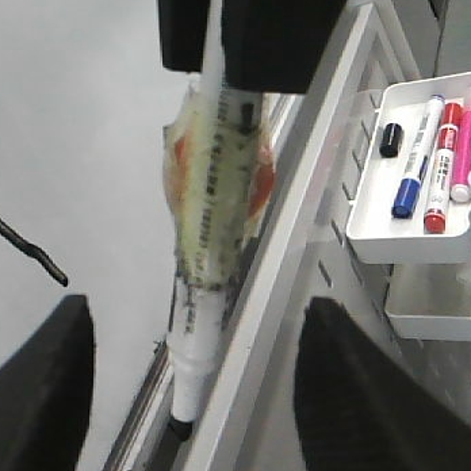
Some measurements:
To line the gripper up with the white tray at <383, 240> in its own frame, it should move 13.6 cm to the right and 15.1 cm down.
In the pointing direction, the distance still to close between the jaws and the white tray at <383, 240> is 32.1 cm.
